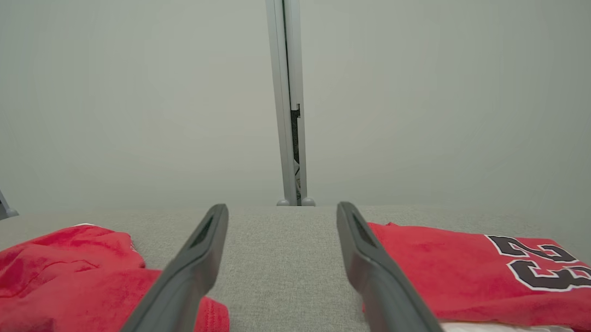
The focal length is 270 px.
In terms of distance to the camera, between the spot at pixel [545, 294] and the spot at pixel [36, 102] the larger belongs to the spot at pixel [36, 102].
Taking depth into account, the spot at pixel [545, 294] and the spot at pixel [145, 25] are 32.4 inches apart.
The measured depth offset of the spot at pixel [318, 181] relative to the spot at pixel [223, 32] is 4.8 inches.
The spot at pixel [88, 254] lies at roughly 11.7 inches from the camera.
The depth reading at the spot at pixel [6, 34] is 25.4 inches.
